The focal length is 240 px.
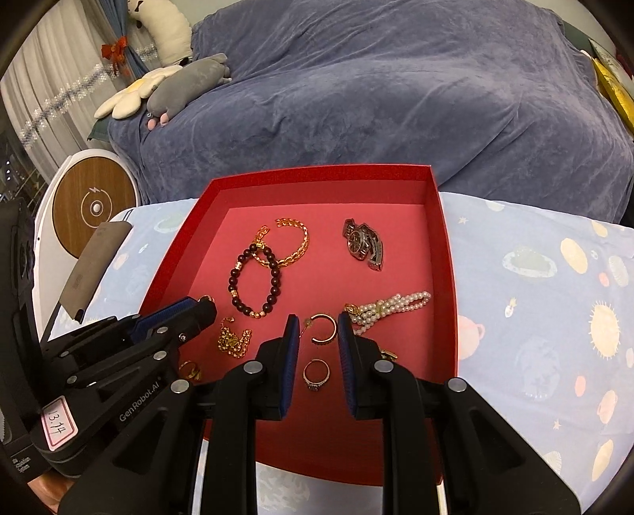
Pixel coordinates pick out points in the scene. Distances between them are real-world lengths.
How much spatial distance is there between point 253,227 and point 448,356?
226mm

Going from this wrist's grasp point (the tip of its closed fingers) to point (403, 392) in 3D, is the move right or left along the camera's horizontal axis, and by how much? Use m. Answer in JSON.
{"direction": "right", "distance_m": 0.026}

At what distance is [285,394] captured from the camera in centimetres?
7.3

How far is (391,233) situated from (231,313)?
0.542 ft

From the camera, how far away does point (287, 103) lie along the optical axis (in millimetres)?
586

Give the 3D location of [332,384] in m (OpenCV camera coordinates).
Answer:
(0.011, 0.090, 0.157)

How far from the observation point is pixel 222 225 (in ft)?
0.92

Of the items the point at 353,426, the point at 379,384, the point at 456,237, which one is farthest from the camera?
the point at 456,237

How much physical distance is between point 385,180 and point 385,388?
0.20 meters

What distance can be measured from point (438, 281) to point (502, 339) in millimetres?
73

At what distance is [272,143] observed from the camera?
0.67m

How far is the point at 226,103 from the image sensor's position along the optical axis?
2.127 feet

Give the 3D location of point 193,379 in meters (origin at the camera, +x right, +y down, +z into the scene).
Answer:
(-0.108, 0.107, 0.175)

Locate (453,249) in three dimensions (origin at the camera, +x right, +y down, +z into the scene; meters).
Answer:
(0.121, -0.007, 0.194)

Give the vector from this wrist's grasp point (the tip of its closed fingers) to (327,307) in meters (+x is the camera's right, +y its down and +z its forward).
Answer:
(0.008, 0.003, 0.065)

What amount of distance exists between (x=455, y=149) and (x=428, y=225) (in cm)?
47.0

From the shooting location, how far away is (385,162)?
607 millimetres

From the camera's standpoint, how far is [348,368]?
8.4 cm

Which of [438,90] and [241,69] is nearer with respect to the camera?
[438,90]

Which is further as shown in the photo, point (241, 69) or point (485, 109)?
point (241, 69)

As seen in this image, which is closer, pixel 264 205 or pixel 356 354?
pixel 356 354

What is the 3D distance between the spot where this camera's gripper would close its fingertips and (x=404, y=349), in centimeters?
7.5

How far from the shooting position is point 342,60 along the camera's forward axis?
67.5 cm

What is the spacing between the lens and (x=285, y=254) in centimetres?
23.3

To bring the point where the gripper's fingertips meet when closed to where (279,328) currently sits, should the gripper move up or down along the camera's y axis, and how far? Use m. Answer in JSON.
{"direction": "down", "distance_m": 0.021}

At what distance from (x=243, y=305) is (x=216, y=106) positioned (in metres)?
0.77

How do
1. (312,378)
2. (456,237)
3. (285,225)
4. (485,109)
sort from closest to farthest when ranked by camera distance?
(312,378)
(456,237)
(285,225)
(485,109)
